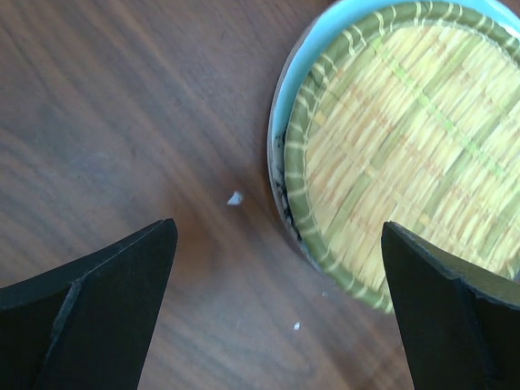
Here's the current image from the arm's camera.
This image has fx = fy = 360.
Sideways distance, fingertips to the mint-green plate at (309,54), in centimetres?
right by 1.6 centimetres

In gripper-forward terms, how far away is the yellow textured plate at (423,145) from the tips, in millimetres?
74 millimetres

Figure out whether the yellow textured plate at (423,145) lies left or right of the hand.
right

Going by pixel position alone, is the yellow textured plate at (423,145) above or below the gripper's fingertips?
above

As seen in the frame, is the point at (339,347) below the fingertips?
yes

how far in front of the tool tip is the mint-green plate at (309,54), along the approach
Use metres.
0.091 metres

